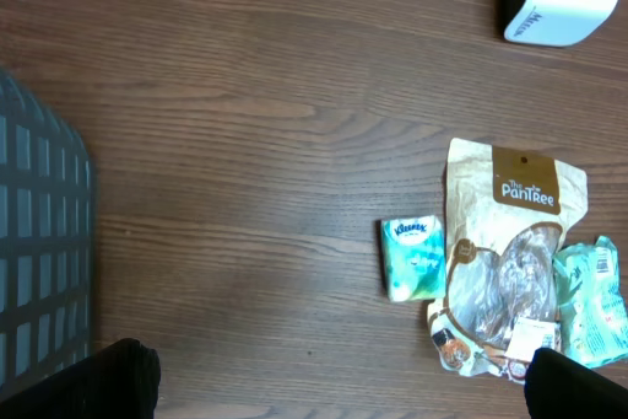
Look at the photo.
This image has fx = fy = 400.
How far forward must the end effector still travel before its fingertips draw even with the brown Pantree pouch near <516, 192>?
About 28.5 cm

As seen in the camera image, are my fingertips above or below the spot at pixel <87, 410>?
Above

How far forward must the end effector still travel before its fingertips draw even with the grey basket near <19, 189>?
About 11.8 cm

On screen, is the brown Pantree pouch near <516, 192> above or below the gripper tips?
Above

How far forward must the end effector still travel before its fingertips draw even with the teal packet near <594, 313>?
About 24.2 cm

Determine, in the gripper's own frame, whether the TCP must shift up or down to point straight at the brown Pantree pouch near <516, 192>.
Down

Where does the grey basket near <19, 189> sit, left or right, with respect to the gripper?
Left

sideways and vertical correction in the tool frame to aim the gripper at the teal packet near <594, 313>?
Right 25.4 cm, then down 18.2 cm

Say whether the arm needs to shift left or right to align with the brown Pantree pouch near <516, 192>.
Right

